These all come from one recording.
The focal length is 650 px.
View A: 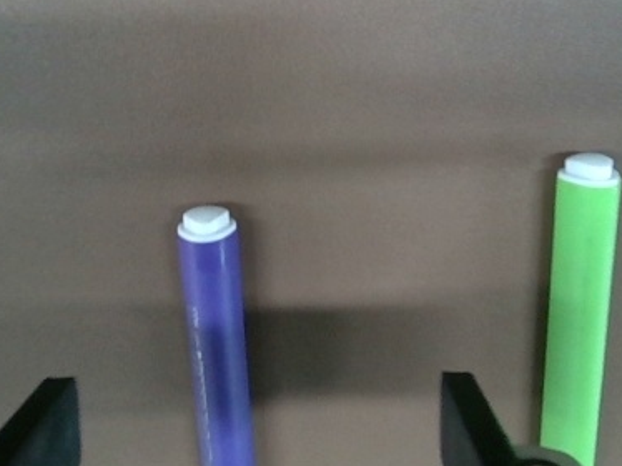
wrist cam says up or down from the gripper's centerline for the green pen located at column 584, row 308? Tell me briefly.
Up in the wrist-cam view.

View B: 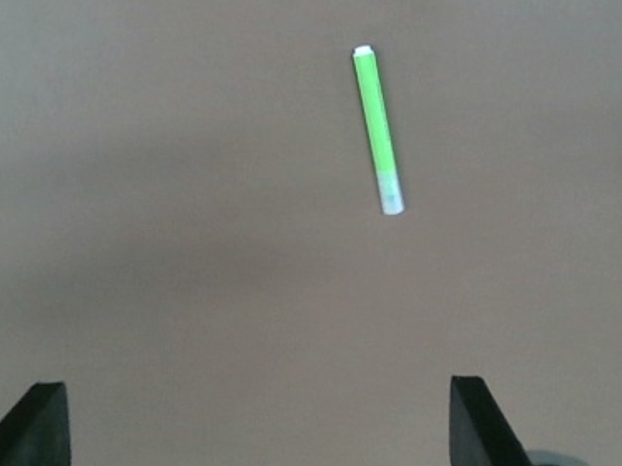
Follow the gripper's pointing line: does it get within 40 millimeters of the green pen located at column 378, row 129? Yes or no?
no

